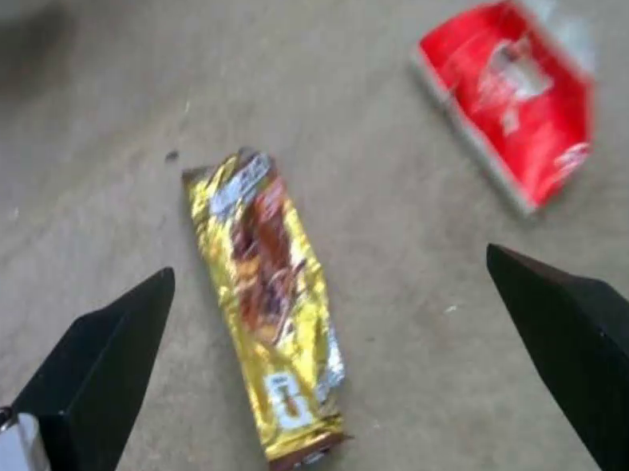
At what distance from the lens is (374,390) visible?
9.87 inches

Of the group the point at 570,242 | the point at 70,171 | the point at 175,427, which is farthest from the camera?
the point at 70,171

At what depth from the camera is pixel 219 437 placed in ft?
0.785

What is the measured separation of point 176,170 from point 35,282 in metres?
0.127

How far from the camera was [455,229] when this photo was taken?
0.306 meters

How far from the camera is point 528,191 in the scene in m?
0.296

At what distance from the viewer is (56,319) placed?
27.9cm

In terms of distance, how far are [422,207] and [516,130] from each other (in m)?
0.086

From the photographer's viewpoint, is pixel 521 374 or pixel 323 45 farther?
pixel 323 45

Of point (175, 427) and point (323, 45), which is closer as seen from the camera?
point (175, 427)

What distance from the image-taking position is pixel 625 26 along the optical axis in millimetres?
424

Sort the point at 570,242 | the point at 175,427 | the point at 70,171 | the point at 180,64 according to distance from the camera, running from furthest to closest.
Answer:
the point at 180,64 → the point at 70,171 → the point at 570,242 → the point at 175,427

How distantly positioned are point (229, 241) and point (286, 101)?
14.1cm

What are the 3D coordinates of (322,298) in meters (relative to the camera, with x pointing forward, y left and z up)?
(0.268, -0.005, -0.032)

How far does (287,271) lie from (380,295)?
67 mm

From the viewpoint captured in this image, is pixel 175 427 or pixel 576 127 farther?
pixel 576 127

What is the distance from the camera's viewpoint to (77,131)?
373 millimetres

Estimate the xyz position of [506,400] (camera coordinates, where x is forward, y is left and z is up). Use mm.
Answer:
(246, -118, -76)

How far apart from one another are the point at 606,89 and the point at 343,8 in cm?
27.4

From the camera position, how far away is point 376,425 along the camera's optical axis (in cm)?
24.1

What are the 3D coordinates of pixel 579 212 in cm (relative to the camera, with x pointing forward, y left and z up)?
(31.1, -20.7, 1.4)

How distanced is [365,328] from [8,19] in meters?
0.538

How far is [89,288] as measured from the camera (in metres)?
0.290
